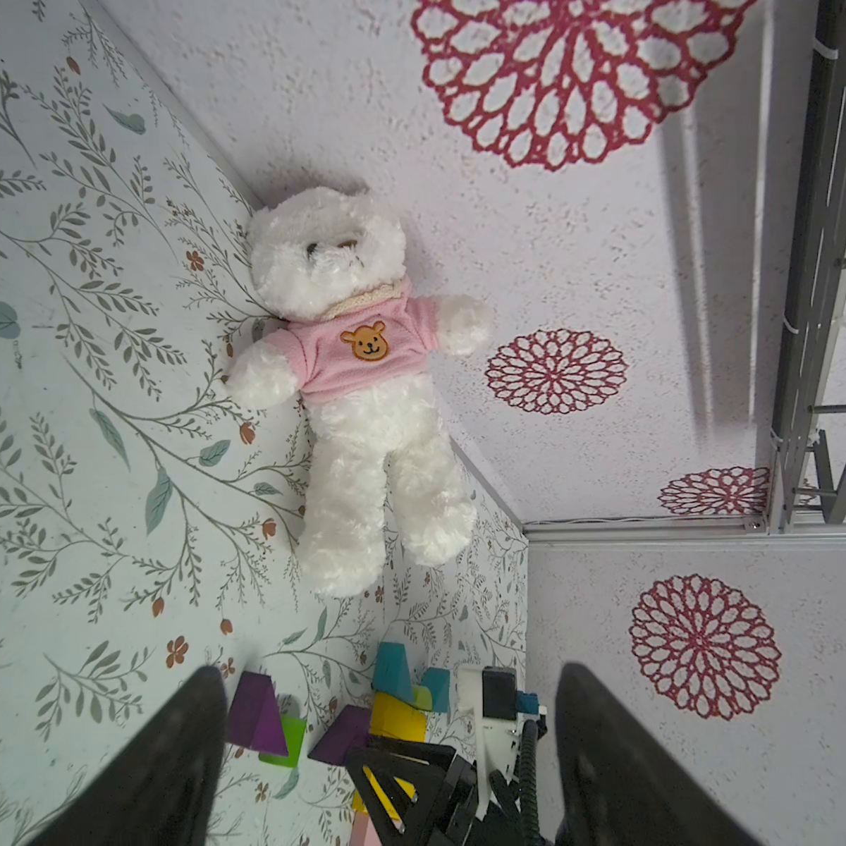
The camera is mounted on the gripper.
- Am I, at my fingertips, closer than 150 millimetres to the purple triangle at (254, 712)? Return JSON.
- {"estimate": false}
